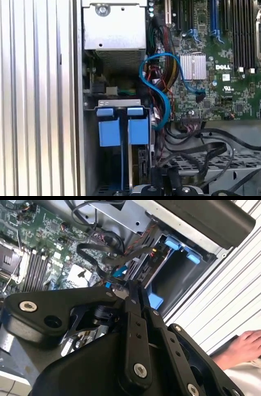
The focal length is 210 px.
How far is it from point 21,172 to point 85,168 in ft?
0.71

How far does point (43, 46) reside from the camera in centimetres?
38.4

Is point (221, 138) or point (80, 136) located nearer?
point (80, 136)

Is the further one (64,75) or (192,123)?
(64,75)

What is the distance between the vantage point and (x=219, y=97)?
1.185 ft

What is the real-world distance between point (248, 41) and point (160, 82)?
18.8cm

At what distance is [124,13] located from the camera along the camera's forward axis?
0.22 meters

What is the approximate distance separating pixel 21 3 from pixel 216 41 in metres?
0.34

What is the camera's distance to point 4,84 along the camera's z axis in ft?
1.24

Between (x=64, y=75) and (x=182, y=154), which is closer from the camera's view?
(x=182, y=154)

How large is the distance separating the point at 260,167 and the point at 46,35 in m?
0.40

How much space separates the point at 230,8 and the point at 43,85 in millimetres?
351

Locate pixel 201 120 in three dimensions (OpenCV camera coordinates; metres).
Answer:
(0.121, 0.037, 0.352)

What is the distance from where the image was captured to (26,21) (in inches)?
15.24

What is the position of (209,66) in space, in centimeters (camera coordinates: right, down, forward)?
(13.8, -5.5, 36.3)

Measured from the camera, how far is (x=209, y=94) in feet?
1.18

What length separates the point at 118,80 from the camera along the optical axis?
356 millimetres

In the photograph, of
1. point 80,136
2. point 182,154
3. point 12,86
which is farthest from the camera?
point 12,86

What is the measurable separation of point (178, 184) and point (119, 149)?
24.7 centimetres

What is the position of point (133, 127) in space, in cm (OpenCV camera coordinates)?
(0.3, 3.1, 22.2)

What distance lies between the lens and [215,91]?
361mm

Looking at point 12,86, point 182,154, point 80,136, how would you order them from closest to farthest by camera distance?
point 80,136
point 182,154
point 12,86

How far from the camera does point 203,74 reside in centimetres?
35.5
